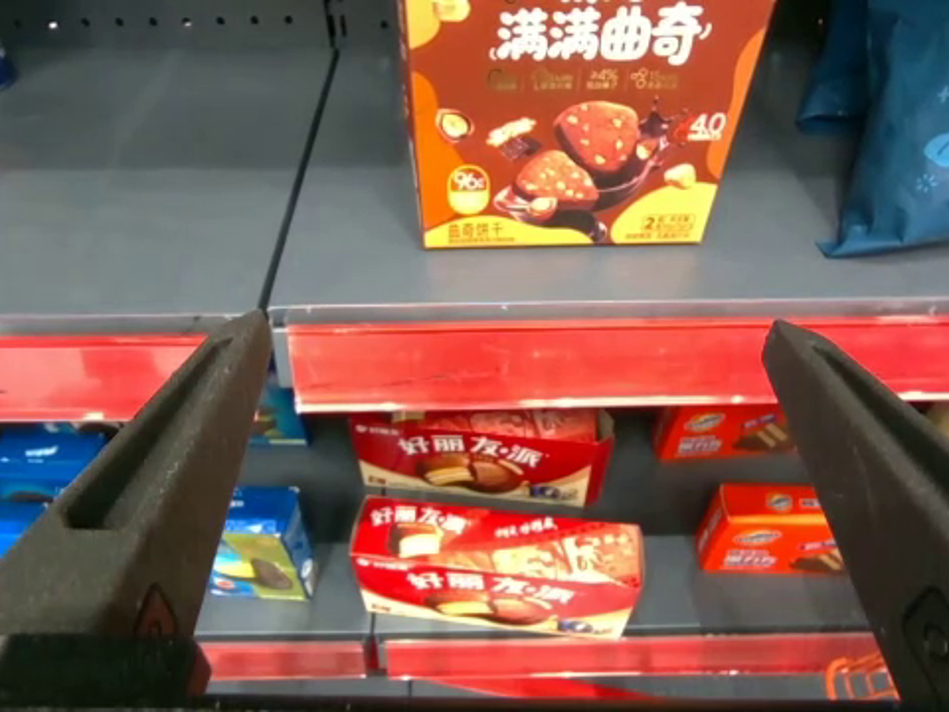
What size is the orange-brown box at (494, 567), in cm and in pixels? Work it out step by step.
Actual size ≈ 23.3 cm
Endpoints: (350, 552), (641, 584)
Size in pixels = √((641 − 350)² + (584 − 552)²) = 293 px
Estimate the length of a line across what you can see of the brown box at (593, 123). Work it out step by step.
Actual size ≈ 13.4 cm
Endpoints: (410, 123), (736, 123)
Size in pixels = 736 − 410 = 326 px
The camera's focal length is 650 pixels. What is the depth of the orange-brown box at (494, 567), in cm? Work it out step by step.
Depth = focal length × actual size ÷ size in pixels = 650 × 23.3 ÷ 293 = 51.7 cm
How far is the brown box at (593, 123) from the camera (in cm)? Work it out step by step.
Depth = focal length × actual size ÷ size in pixels = 650 × 13.4 ÷ 326 = 26.7 cm
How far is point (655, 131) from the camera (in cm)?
26.8
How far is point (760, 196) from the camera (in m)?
0.340
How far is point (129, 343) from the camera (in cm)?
28.4
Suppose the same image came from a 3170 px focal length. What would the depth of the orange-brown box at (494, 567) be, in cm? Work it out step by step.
Depth = focal length × actual size ÷ size in pixels = 3170 × 23.3 ÷ 293 = 252.1 cm
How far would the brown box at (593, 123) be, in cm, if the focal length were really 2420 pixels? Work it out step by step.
Depth = focal length × actual size ÷ size in pixels = 2420 × 13.4 ÷ 326 = 99.5 cm
